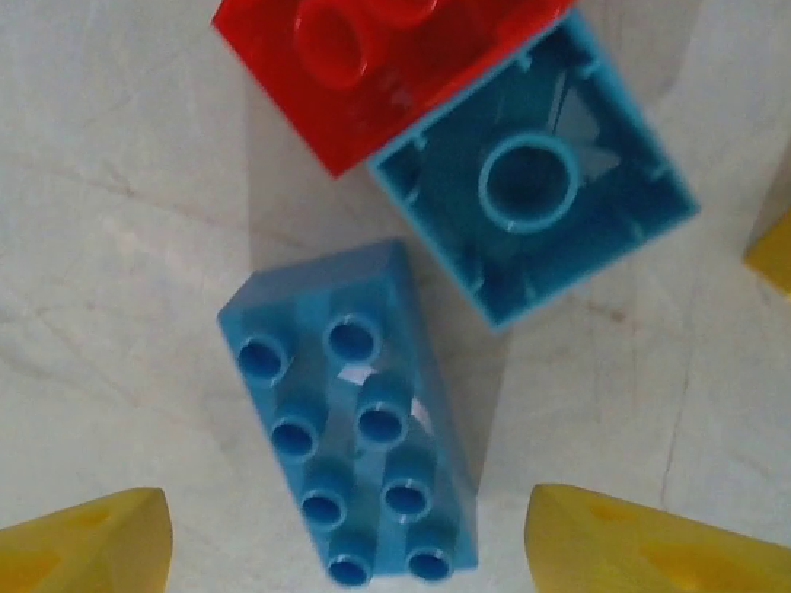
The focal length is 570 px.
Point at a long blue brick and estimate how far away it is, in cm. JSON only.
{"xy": [351, 430], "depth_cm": 10.2}
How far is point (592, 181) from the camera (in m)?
0.09
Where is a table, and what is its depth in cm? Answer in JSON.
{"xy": [53, 241], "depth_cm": 12.1}
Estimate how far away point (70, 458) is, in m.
0.15
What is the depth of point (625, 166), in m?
0.08
